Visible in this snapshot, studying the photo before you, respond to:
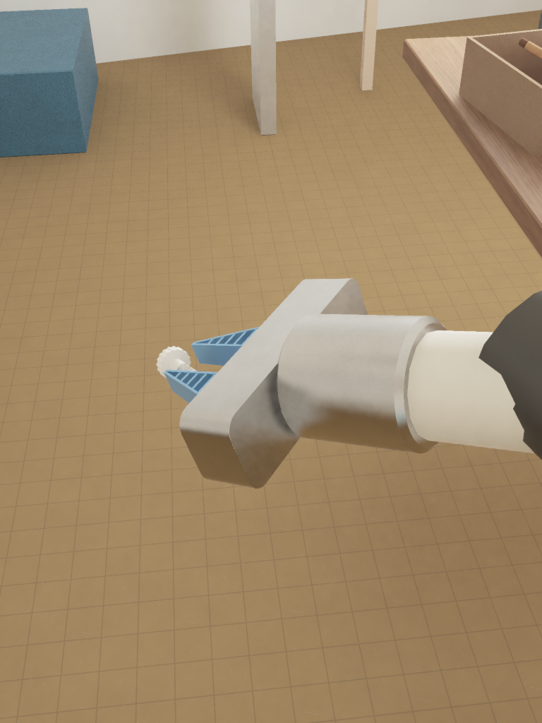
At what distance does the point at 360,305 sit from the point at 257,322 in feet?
4.44

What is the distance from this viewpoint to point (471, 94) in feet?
3.39

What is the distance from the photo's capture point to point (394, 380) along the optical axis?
337mm

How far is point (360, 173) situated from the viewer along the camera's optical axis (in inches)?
92.55

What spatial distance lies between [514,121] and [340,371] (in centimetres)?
71.1

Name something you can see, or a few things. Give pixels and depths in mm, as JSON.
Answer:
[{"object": "bolt", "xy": [173, 360], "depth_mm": 454}]

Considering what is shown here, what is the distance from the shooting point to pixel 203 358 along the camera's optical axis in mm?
458

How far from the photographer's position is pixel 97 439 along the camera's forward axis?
4.946 ft

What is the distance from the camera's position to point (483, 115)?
3.320ft

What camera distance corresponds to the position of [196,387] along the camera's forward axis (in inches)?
16.34

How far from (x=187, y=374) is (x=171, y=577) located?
0.91m

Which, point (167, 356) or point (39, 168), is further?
point (39, 168)

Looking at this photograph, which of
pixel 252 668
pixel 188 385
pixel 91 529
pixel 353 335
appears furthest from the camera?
pixel 91 529

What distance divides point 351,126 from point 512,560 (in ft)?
5.67

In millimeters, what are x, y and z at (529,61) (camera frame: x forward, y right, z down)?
(1061, 348, -403)

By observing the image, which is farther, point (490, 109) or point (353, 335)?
point (490, 109)

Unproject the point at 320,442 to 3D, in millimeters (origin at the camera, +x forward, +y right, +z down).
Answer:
(1495, 94, 153)

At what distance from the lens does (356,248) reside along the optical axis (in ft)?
6.64
